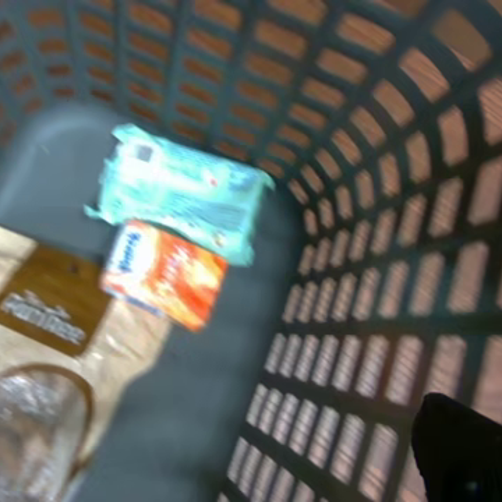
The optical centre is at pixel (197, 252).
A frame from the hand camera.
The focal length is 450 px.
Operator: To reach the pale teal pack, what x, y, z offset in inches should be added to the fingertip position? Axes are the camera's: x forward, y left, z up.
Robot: (9.0, 0.5, 3.1)
